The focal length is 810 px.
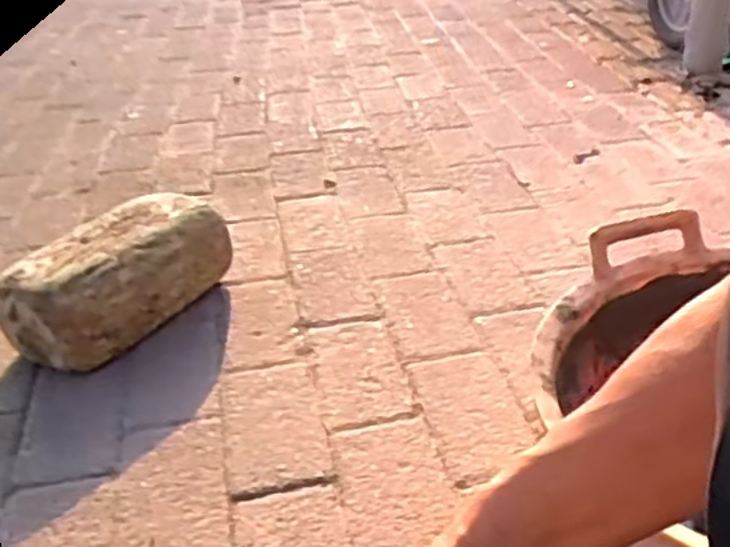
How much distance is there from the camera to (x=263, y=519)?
2.353 ft

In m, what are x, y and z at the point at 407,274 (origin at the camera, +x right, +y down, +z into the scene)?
(0.057, 0.001, 1.075)

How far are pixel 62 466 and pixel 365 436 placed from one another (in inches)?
11.35

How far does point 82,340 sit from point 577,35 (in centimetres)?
154.7

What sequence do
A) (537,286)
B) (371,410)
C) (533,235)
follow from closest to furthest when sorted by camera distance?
(371,410) → (537,286) → (533,235)

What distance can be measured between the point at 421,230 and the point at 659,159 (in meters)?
0.48

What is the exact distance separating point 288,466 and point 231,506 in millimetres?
65

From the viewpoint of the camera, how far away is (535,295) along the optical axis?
100.9cm

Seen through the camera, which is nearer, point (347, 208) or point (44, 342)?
point (44, 342)

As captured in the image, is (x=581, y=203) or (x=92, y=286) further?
(x=581, y=203)

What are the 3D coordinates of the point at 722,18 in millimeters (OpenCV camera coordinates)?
(773, -553, 1717)

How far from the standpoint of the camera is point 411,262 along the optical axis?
1.10 m

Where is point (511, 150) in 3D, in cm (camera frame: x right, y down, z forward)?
(25.7, -21.6, 140.8)

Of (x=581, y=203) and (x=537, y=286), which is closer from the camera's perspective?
(x=537, y=286)

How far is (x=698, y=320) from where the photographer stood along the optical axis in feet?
1.25

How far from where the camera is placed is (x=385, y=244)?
1159mm

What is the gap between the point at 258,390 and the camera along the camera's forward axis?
0.88 meters

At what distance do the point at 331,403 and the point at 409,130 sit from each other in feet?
2.59

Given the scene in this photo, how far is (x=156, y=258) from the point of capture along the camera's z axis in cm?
96.4

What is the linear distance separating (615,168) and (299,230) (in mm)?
541

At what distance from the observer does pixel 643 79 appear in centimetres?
169.5

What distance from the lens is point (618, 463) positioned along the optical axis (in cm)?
39.4

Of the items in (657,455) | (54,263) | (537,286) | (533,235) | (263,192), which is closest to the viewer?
(657,455)
